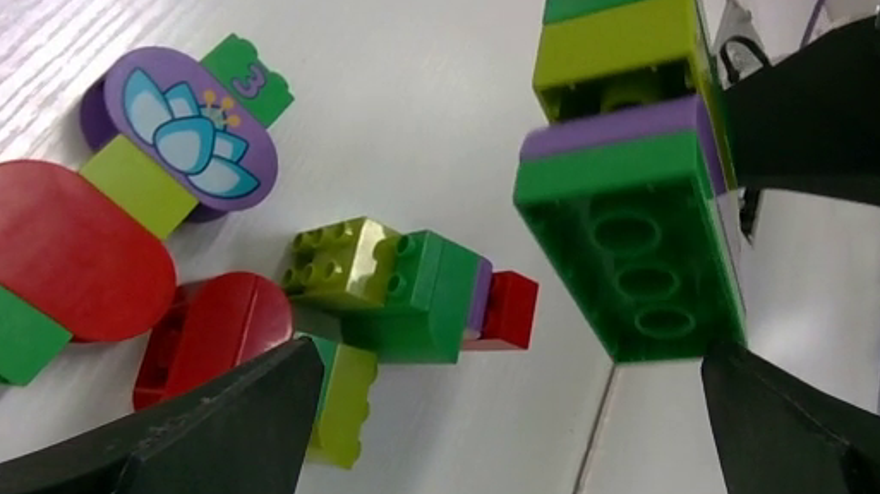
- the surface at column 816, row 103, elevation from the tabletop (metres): 0.204
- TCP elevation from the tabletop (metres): 0.163
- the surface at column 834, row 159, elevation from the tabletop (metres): 0.210
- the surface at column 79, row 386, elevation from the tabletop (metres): 0.000
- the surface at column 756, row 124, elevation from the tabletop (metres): 0.191
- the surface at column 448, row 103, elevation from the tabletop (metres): 0.000
